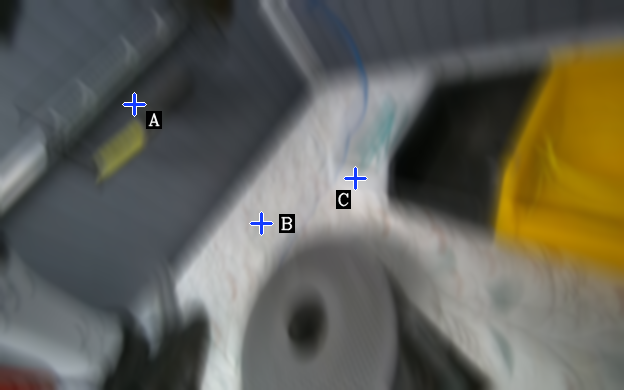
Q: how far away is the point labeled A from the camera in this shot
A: 51.2 centimeters
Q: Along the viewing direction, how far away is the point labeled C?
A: 37.6 centimeters
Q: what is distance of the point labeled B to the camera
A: 53.5 centimeters
